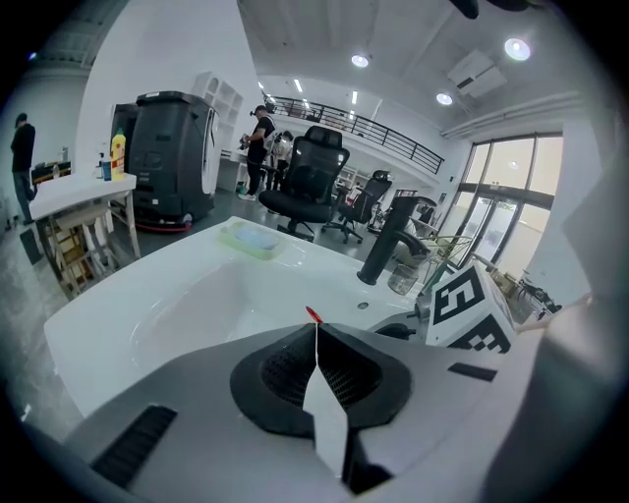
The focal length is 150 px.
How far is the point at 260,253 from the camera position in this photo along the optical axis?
25.2 centimetres

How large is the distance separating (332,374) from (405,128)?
7.19 meters

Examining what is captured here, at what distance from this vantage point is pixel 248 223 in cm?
33.4

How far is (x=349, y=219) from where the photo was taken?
6.700 feet

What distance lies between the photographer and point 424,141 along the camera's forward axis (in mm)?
4251

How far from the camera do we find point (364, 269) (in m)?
0.30

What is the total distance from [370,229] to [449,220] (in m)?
3.48

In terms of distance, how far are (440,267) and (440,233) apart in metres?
5.89

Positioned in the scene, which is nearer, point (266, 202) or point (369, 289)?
point (369, 289)

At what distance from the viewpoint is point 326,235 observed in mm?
2035

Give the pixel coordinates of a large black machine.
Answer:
(169, 156)

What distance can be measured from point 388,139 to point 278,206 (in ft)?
20.28

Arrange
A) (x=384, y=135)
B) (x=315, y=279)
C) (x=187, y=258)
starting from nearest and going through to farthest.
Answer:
1. (x=187, y=258)
2. (x=315, y=279)
3. (x=384, y=135)

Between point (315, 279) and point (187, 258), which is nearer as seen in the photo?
point (187, 258)

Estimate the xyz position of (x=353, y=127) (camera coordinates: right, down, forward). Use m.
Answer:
(1.457, -4.787, 4.664)

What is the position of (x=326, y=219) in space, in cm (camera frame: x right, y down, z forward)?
(7.7, -21.5, 100.1)

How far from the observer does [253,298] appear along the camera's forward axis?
0.869ft

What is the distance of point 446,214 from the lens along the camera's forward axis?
165.17 inches
